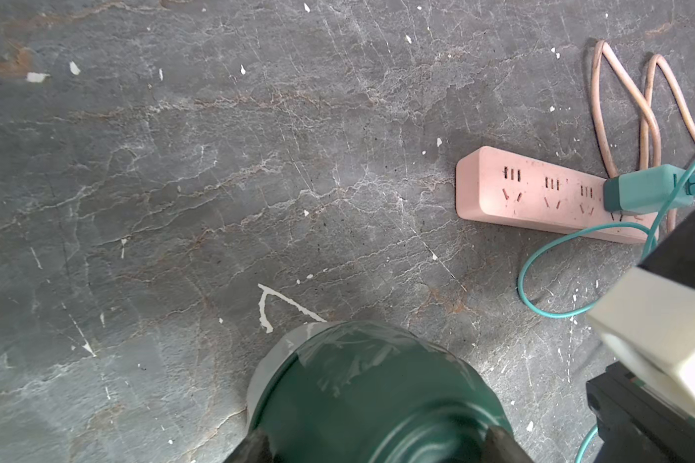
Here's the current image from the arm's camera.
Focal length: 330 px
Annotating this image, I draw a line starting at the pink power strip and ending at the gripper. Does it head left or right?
Left

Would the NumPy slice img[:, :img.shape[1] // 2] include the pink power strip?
No

